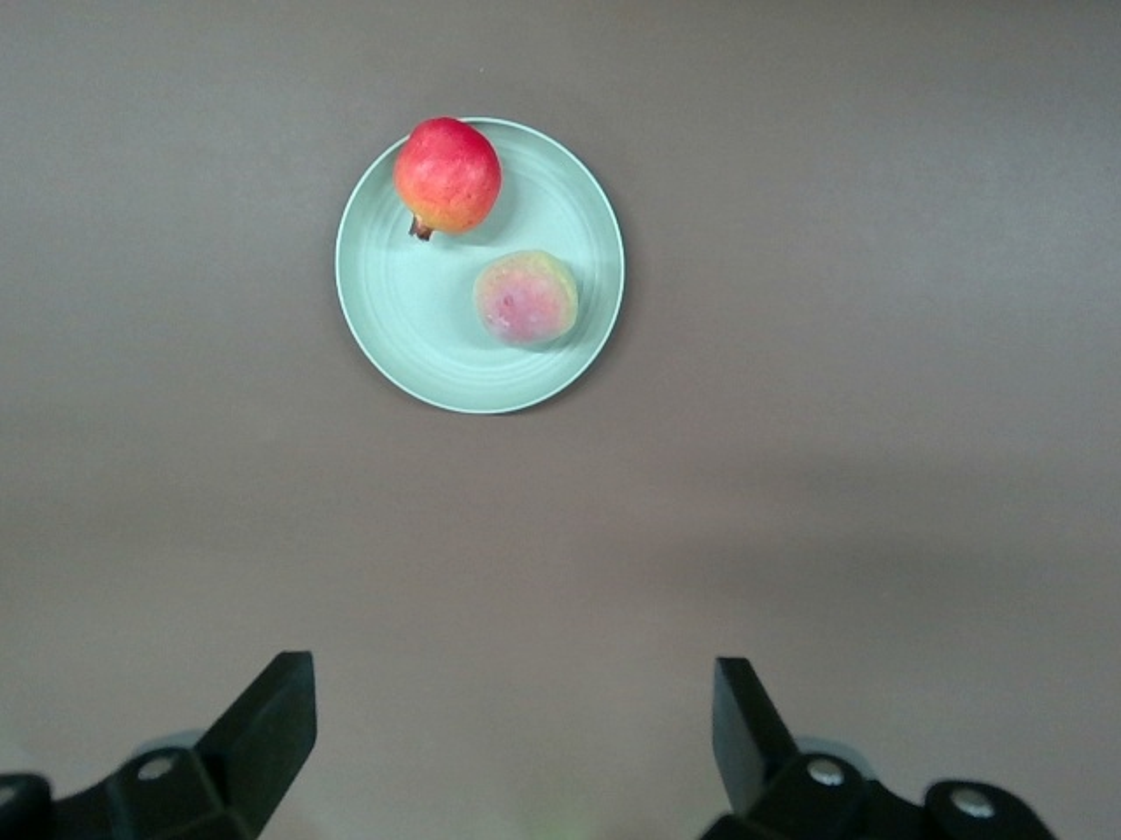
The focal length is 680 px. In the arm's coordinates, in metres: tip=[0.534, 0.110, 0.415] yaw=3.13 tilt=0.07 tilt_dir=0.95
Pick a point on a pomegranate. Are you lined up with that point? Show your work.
Pomegranate: at (445, 170)
Spot straight below the gripper: (566, 408)
Offset right in the image ≈ -0.080 m
Offset up in the image ≈ 0.179 m
Image right, in the arm's axes = (cos(yaw), sin(yaw)) = (cos(3.13), sin(3.13)) = (-1.000, 0.012)
Image up, in the arm's axes = (-sin(yaw), cos(yaw)) = (-0.012, -1.000)
Move = offset right × image right + offset up × image up = -0.080 × (-1.000, 0.012) + 0.179 × (-0.012, -1.000) = (0.078, -0.180) m
New position = tip + move = (0.534, 0.110) + (0.078, -0.180) = (0.612, -0.070) m
Length of the move = √(0.078² + (-0.180)²) = 0.196 m
Lined up (within 0.02 m)? 0.196 ≥ 0.02, so no
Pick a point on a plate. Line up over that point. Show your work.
Plate: at (407, 287)
Spot straight below the gripper: (566, 408)
Offset right in the image ≈ -0.129 m
Offset up in the image ≈ 0.102 m
Image right, in the arm's axes = (cos(yaw), sin(yaw)) = (cos(3.13), sin(3.13)) = (-1.000, 0.012)
Image up, in the arm's axes = (-sin(yaw), cos(yaw)) = (-0.012, -1.000)
Move = offset right × image right + offset up × image up = -0.129 × (-1.000, 0.012) + 0.102 × (-0.012, -1.000) = (0.128, -0.104) m
New position = tip + move = (0.534, 0.110) + (0.128, -0.104) = (0.662, 0.006) m
Length of the move = √(0.128² + (-0.104)²) = 0.165 m
Already lined up (within 0.02 m)? 0.165 ≥ 0.02, so no
